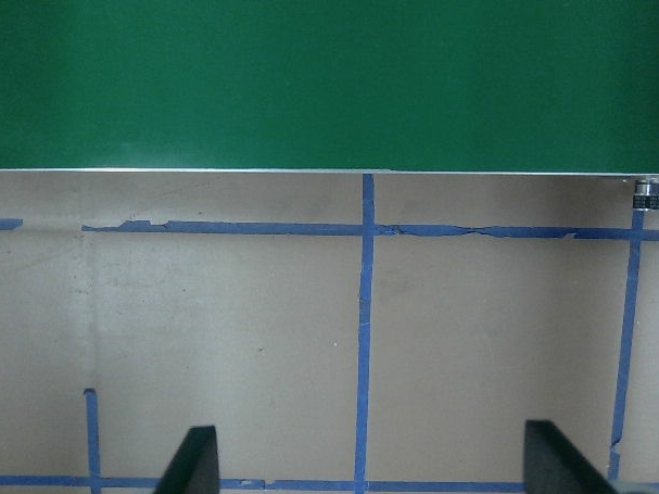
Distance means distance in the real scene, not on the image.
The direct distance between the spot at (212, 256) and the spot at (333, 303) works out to eleven centimetres.
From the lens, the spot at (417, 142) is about thirty-six centimetres away.
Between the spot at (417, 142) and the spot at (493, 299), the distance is seventeen centimetres.
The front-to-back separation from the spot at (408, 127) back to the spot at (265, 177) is eight centimetres.
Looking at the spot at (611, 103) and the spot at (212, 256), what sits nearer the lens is the spot at (611, 103).
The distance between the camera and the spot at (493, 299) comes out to forty-five centimetres.
